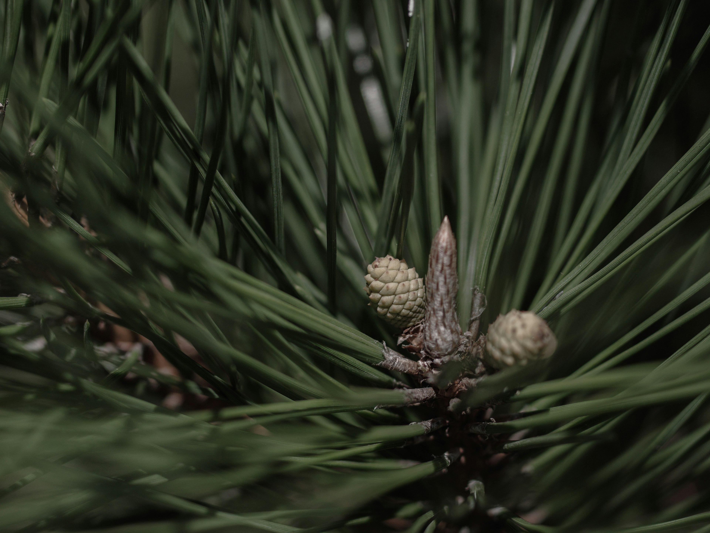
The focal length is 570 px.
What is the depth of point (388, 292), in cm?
12.7
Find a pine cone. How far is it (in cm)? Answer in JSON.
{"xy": [395, 291], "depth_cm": 12.7}
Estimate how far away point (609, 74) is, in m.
0.174
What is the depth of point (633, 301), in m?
0.132
